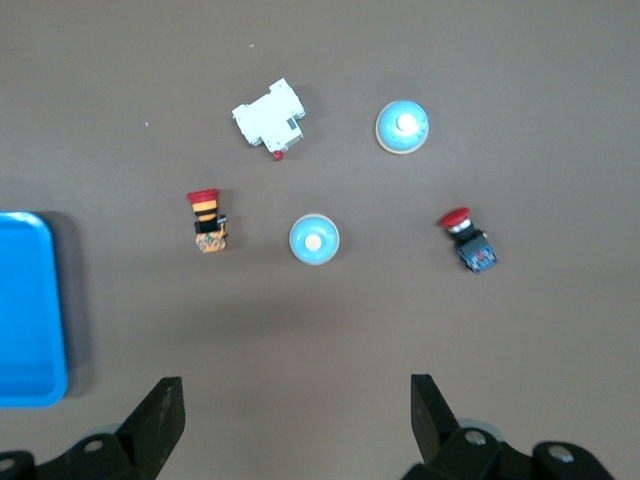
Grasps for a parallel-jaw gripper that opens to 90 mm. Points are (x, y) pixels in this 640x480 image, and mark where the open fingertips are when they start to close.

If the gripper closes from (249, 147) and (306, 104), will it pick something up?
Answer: Yes

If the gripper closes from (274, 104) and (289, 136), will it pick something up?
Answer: No

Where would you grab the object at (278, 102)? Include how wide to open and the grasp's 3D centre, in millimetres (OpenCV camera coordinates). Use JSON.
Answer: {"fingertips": [[252, 149], [304, 99]], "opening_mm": 90, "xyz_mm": [-55, -145, 481]}

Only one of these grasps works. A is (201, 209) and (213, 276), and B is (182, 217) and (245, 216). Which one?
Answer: B

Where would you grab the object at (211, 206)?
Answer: [[192, 223], [235, 216]]

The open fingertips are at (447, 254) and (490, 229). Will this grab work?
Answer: Yes

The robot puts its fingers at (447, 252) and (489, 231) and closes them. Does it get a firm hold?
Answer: Yes

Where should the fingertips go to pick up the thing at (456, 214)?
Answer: [[446, 250], [488, 227]]

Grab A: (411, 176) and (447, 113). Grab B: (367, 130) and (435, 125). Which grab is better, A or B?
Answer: B

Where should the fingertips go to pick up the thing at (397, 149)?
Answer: [[376, 104], [424, 152]]

